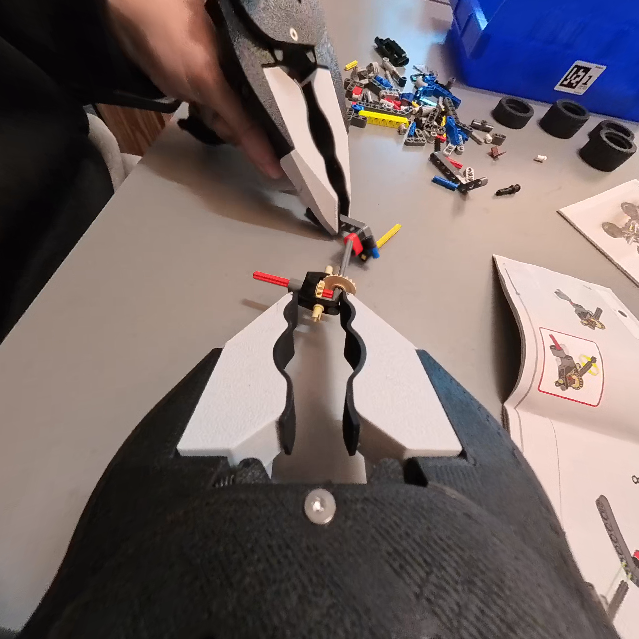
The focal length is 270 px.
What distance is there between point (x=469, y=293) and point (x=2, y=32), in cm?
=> 35.8 cm
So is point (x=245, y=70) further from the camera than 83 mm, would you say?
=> yep
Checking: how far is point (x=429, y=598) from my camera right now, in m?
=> 0.040 m
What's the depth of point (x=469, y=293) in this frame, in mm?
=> 206 mm
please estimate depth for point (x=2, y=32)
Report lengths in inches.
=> 6.7 in
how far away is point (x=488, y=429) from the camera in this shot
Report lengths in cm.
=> 6.7 cm
